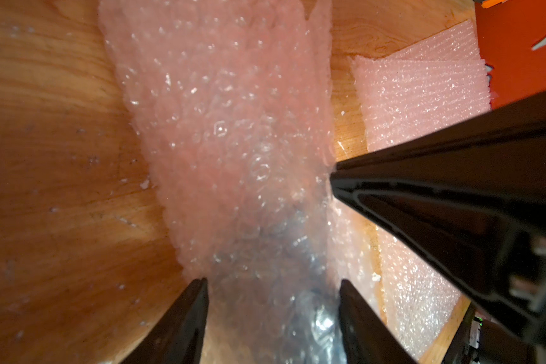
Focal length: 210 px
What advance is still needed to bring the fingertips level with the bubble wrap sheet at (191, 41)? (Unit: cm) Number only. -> 4.9
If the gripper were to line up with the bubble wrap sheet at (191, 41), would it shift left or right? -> left
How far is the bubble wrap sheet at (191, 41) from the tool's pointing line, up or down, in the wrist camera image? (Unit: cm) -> up by 9.4
